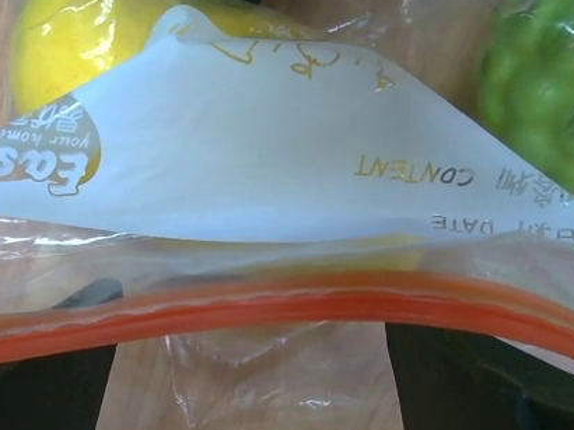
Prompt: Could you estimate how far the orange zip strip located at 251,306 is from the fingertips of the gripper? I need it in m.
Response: 0.053 m

